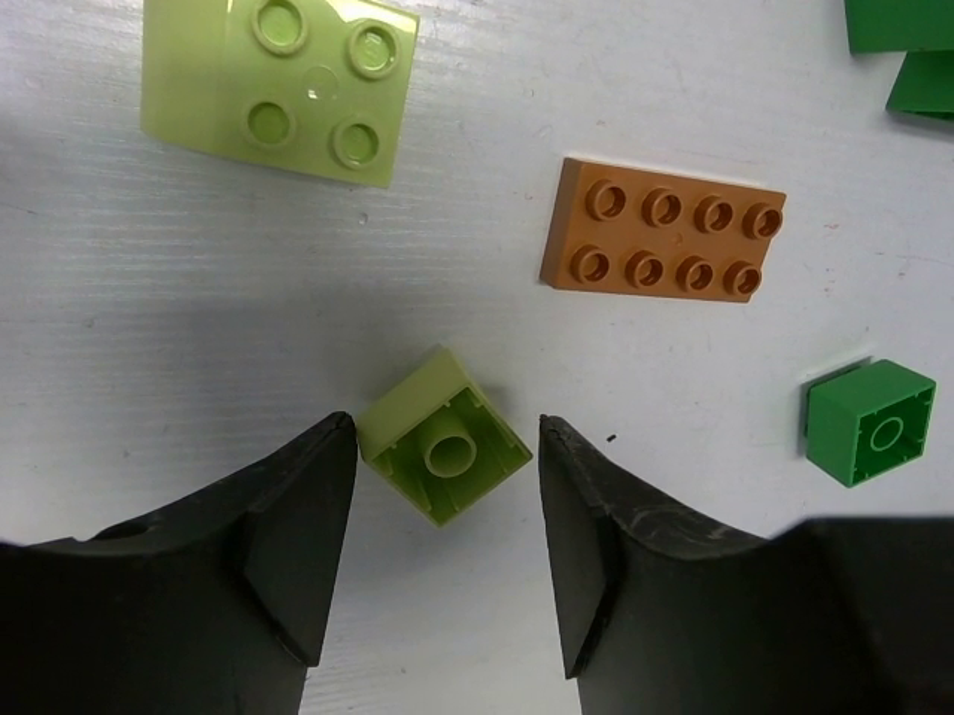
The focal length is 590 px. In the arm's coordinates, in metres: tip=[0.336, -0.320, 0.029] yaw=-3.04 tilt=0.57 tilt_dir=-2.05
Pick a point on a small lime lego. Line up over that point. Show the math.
Small lime lego: pixel (444, 458)
Where the gripper would land: (444, 428)
Error right in the picture ≈ -0.002 m
Error up in the picture ≈ -0.006 m
Picture right, in the arm's axes = (cos(yaw), sin(yaw)) = (cos(-3.04), sin(-3.04)) = (-0.995, -0.101)
Picture up, in the arm's axes = (-sin(yaw), cos(yaw)) = (0.101, -0.995)
Move = error right × picture right + error up × picture up = -0.002 × (-0.995, -0.101) + (-0.006) × (0.101, -0.995) = (0.001, 0.006) m
Target = tip + move = (0.336, -0.320) + (0.001, 0.006) = (0.337, -0.314) m
Length of the move = √(0.001² + 0.006²) = 0.006 m
Lined up already (within 0.02 m)? 0.006 < 0.02, so yes
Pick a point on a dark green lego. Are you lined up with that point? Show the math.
Dark green lego: pixel (872, 422)
Where the gripper would land: (444, 428)
Error right in the picture ≈ 0.145 m
Error up in the picture ≈ -0.021 m
Picture right, in the arm's axes = (cos(yaw), sin(yaw)) = (cos(-3.04), sin(-3.04)) = (-0.995, -0.101)
Picture up, in the arm's axes = (-sin(yaw), cos(yaw)) = (0.101, -0.995)
Move = error right × picture right + error up × picture up = 0.145 × (-0.995, -0.101) + (-0.021) × (0.101, -0.995) = (-0.146, 0.006) m
Target = tip + move = (0.336, -0.320) + (-0.146, 0.006) = (0.190, -0.314) m
Length of the move = √((-0.146)² + 0.006²) = 0.146 m
Lined up (within 0.02 m)? 0.146 ≥ 0.02, so no
